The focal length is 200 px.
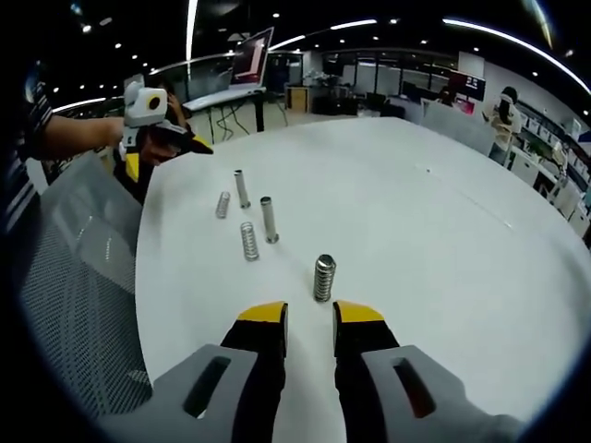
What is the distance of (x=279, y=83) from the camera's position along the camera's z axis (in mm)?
4510

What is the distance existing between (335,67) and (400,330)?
17.972 feet

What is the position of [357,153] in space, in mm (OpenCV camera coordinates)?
(137, -165, 455)

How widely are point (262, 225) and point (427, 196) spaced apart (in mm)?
294

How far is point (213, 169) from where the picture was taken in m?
0.404

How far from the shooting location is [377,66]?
3.734 metres

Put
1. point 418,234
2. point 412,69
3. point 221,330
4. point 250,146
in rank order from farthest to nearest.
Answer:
point 412,69, point 250,146, point 418,234, point 221,330

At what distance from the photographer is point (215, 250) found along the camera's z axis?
0.220m

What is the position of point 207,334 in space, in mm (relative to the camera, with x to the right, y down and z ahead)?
(-87, 104, 140)

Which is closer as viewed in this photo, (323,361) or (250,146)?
(323,361)

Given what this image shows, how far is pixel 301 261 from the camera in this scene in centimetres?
20.9

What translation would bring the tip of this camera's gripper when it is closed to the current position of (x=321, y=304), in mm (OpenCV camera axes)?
(14, 16, 43)

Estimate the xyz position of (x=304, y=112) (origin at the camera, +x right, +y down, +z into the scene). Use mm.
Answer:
(42, -2832, 4605)

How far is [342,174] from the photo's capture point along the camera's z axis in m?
0.364

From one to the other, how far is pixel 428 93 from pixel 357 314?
485.0cm

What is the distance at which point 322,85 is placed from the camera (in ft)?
13.870

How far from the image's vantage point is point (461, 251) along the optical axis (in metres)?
0.205

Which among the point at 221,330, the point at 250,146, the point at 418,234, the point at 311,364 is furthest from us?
the point at 250,146

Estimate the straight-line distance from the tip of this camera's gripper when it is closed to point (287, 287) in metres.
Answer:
0.062

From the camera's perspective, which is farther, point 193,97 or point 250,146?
point 193,97

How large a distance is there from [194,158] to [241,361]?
1.848 feet

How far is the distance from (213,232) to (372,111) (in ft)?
17.397

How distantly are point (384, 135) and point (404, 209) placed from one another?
469mm

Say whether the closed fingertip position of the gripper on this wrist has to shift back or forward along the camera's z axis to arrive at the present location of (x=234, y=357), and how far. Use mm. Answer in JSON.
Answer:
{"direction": "back", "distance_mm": 71}

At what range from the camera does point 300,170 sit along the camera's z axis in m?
0.380

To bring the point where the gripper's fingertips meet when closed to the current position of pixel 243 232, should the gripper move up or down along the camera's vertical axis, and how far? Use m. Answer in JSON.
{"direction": "up", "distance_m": 0.046}

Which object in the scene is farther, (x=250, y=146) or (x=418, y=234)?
(x=250, y=146)
